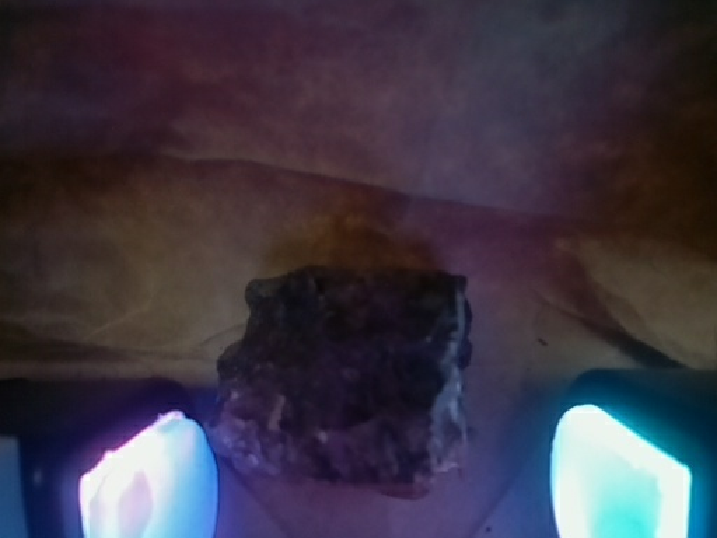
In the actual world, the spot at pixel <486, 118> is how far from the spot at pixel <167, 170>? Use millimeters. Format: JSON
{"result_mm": 65}
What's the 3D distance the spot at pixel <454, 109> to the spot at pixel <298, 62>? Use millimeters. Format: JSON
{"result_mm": 32}
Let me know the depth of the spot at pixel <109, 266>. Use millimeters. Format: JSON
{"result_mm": 94}
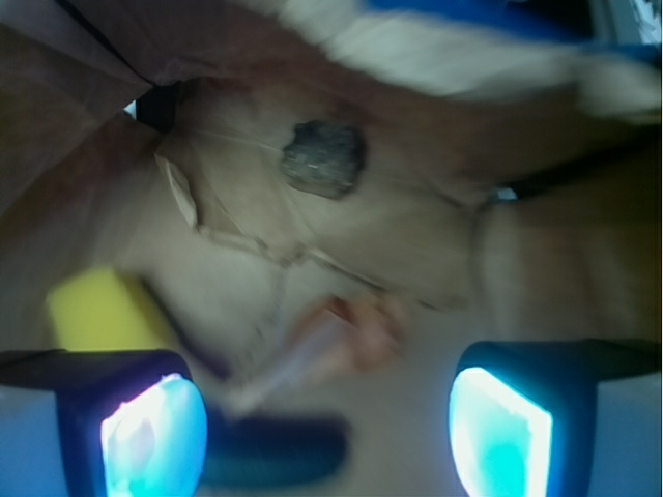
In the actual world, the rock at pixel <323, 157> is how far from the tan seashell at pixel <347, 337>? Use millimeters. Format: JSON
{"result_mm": 72}
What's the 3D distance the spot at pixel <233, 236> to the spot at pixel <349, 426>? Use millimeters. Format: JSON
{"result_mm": 92}
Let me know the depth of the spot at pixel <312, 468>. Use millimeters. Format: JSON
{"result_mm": 116}
